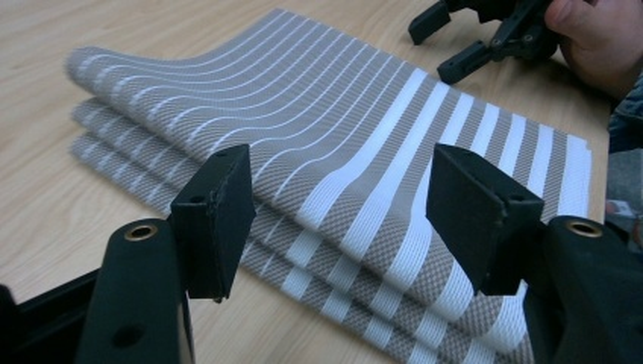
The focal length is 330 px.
what is distance of the placemats at (x=319, y=114) to the camera
(Unit: centimetres) Roughly is fine. Digits only.
26
what depth is the spot at (x=52, y=219) at
(Unit: centimetres) Roughly is fine. Digits only.
19
Which object lies further away from the lens, the spot at (x=446, y=114) or the spot at (x=434, y=296)?
spot at (x=446, y=114)
What's the camera's distance to the spot at (x=570, y=208) in centimetres? Roughly is fine. Digits only.
24
Say the depth of the spot at (x=272, y=169). (Unit: centimetres) Roughly is fine. Digits only.
16
What distance separates the spot at (x=38, y=278) from the camera in centimetres? Roughly is fine. Digits only.
17
Range to the spot at (x=117, y=47) in centimetres? Roughly is fine. Digits only.
28
Not the pixel distance, the real one: how far is the placemats at (x=319, y=114) from the spot at (x=38, y=278) in centimetres? Roughly is fine. Digits only.
20
